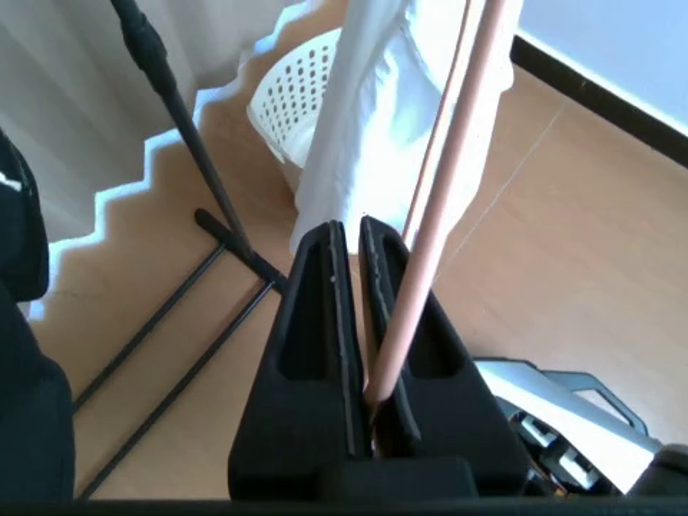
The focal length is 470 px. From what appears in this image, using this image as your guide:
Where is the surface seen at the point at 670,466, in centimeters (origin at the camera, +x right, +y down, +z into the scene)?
(28.1, 18.1, 42.3)

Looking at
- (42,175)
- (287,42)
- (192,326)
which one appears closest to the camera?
(42,175)

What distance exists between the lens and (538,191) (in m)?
1.316

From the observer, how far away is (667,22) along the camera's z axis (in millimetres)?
1124

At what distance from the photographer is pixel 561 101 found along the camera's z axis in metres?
1.405

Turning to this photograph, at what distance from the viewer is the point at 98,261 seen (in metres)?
1.201

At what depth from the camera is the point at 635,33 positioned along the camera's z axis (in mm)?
1187

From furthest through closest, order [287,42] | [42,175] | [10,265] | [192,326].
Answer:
[287,42] → [192,326] → [42,175] → [10,265]

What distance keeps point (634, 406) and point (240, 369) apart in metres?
0.947

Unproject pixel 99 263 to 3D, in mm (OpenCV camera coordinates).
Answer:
(-647, 12, 1200)

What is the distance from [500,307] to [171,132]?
101.6 cm

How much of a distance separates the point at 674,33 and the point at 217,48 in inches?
43.61

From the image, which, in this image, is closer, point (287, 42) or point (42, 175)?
point (42, 175)

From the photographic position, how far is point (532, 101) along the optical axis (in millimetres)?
1402

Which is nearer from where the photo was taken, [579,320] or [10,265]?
[10,265]

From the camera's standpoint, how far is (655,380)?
117.4 cm

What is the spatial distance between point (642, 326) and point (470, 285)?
43.0 centimetres

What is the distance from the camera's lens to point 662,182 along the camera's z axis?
52.63 inches

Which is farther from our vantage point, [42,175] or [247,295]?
[247,295]

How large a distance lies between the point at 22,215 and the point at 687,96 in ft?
4.770

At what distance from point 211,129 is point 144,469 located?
0.911 m

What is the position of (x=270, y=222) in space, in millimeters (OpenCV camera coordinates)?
(-202, -96, 1263)

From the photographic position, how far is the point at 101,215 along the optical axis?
1.238 m
